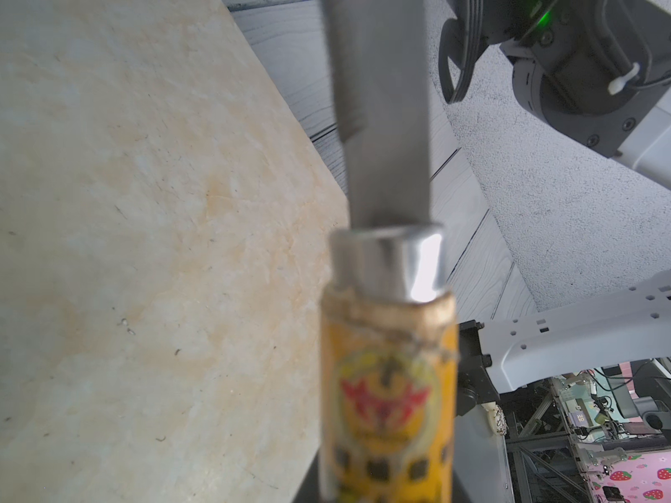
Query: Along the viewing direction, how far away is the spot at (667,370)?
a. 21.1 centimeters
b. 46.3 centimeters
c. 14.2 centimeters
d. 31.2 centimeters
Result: b
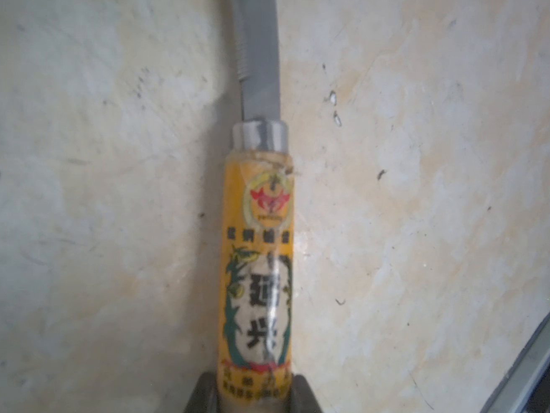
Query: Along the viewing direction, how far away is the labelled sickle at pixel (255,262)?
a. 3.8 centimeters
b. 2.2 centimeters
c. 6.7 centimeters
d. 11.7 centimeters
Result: c
